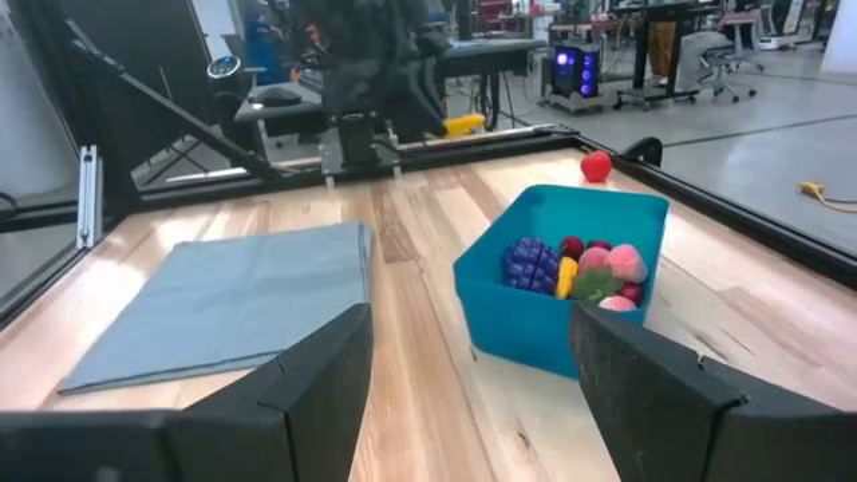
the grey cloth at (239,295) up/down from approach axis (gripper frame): Down by 0.137 metres
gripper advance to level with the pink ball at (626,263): 0.217 metres
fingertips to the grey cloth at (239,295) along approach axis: 0.274 metres
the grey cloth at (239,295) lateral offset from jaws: Left by 0.194 metres
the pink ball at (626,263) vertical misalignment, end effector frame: Down by 0.079 metres
